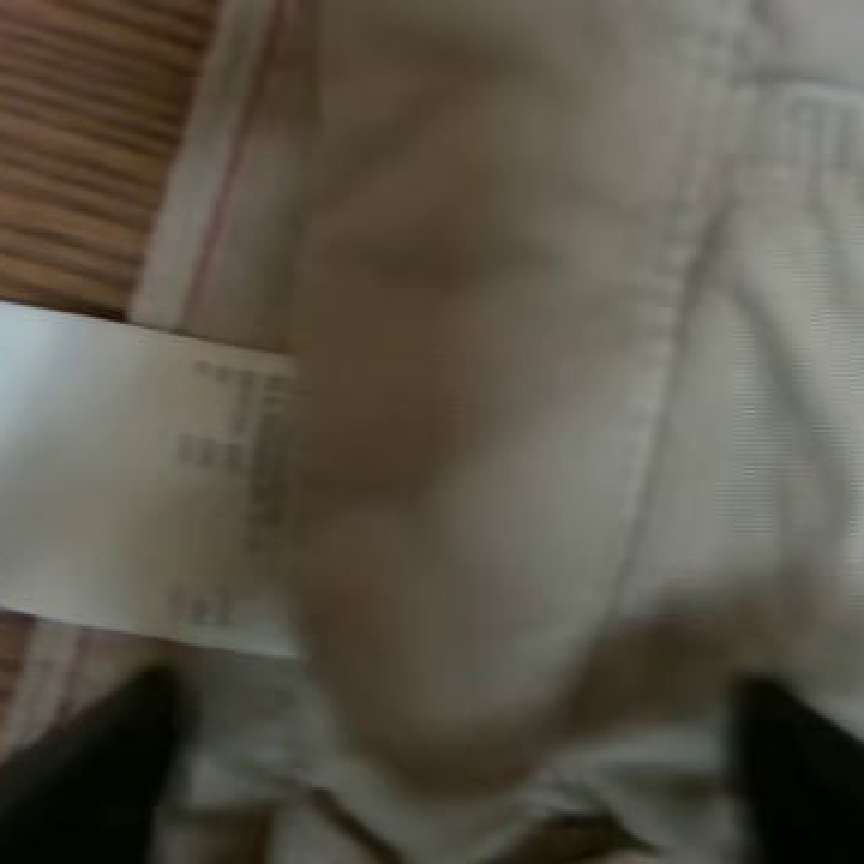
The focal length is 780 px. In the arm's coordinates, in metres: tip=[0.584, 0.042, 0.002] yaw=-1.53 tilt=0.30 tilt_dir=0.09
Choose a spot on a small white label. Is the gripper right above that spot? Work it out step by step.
Small white label: at (109, 469)
Going straight down, the gripper lands at: (461, 710)
Error right in the picture ~ -0.046 m
Error up in the picture ~ 0.028 m
Picture right, in the arm's axes = (cos(yaw), sin(yaw)) = (cos(-1.53), sin(-1.53)) = (0.041, -0.999)
Picture up, in the arm's axes = (-sin(yaw), cos(yaw)) = (0.999, 0.041)
Move = error right * picture right + error up * picture up = -0.046 * (0.041, -0.999) + 0.028 * (0.999, 0.041) = (0.026, 0.047) m
Target = tip + move = (0.584, 0.042) + (0.026, 0.047) = (0.610, 0.089) m
Length of the move = sqrt(0.026**2 + 0.047**2) = 0.054 m
Lined up (within 0.02 m)? 0.054 >= 0.02, so no
